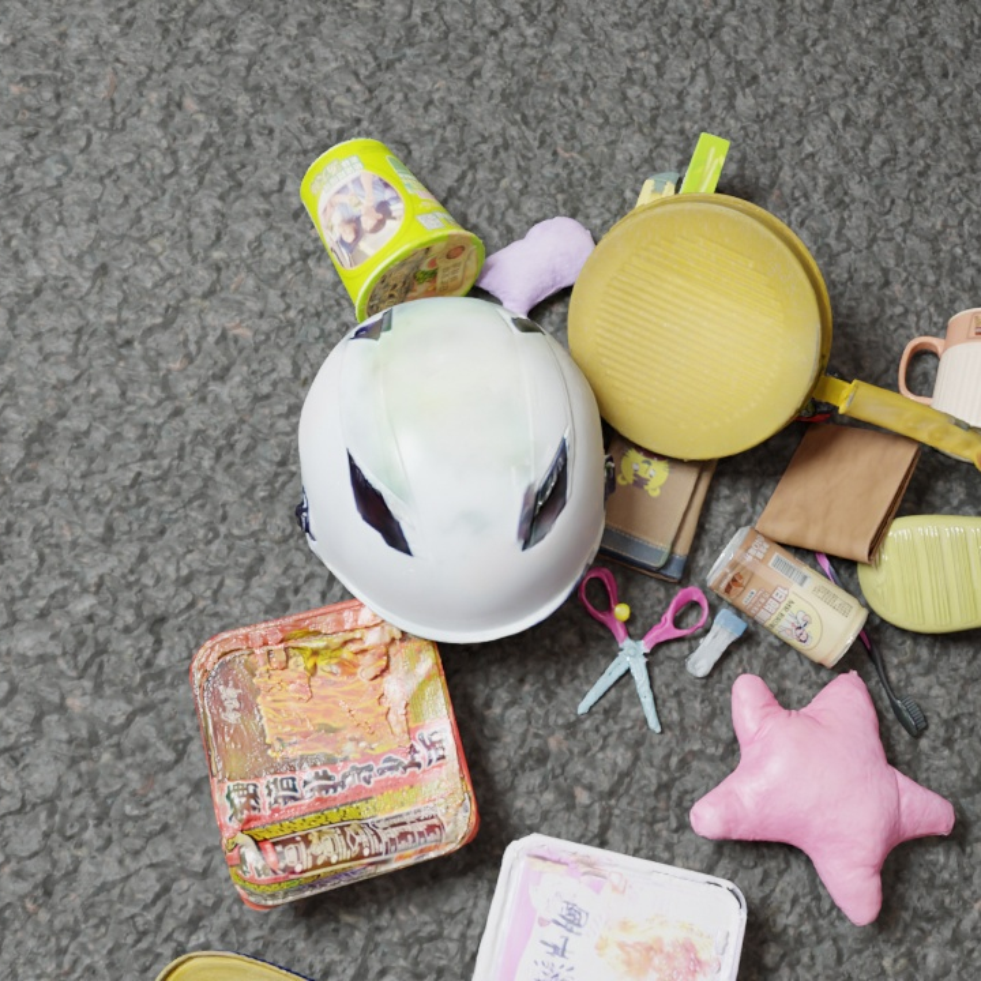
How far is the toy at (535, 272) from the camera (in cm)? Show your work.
Edges: (493, 296), (589, 231)
Actual size across the line of sight ≈ 9.4 cm
Apparent size = √((589 - 493)² + (296 - 231)²) = 116 px
Focal length ≈ 1250 px
Depth = focal length × actual size / apparent size = 1250 × 9.4 / 116 = 101.3 cm
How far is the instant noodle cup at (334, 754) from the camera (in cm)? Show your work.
Edges: (298, 613), (365, 880)
Actual size across the line of sight ≈ 18.9 cm
Apparent size = √((365 - 298)² + (880 - 613)²) = 275 px
Depth = focal length × actual size / apparent size = 1250 × 18.9 / 275 = 85.9 cm
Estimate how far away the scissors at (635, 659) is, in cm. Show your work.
Edges: (590, 569), (589, 711)
Actual size across the line of sight ≈ 10.8 cm
Apparent size = √((590 - 589)² + (711 - 569)²) = 142 px
Depth = focal length × actual size / apparent size = 1250 × 10.8 / 142 = 95.1 cm
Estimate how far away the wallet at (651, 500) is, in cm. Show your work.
Edges: (661, 456), (632, 569)
Actual size across the line of sight ≈ 9.1 cm
Apparent size = √((661 - 632)² + (569 - 456)²) = 117 px
Depth = focal length × actual size / apparent size = 1250 × 9.1 / 117 = 97.2 cm
